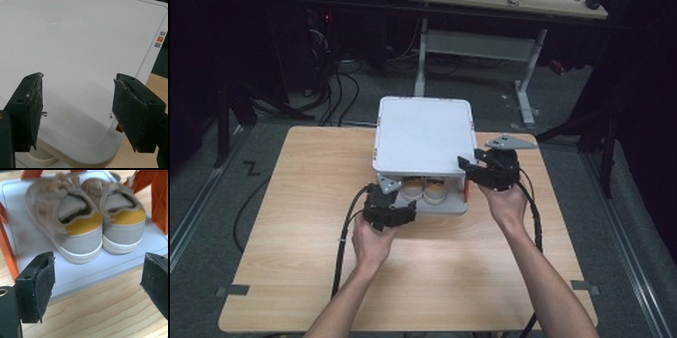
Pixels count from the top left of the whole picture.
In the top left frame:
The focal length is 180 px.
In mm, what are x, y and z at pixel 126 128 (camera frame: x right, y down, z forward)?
(20, 21, 87)

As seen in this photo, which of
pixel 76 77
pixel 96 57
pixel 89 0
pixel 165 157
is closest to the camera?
pixel 165 157

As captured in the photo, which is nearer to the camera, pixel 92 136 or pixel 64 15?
pixel 92 136

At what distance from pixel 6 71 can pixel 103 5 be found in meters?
0.179

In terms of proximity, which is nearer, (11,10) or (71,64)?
(71,64)

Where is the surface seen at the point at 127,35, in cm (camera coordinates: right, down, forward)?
(4.9, -5.6, 20.6)

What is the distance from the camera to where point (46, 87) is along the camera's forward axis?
14.3 cm

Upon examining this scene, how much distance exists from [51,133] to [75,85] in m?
0.049

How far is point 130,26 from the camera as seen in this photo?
21.9 cm

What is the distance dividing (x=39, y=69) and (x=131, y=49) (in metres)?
0.096

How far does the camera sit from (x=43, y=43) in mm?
185

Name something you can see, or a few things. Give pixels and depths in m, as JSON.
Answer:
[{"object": "top shelf", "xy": [55, 33], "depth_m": 0.201}]

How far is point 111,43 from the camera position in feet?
0.636

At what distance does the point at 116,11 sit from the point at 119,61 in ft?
0.353

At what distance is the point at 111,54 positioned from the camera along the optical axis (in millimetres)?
180

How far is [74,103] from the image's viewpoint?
13.4cm

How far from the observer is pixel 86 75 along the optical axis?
15.7 cm

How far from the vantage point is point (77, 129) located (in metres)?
0.119
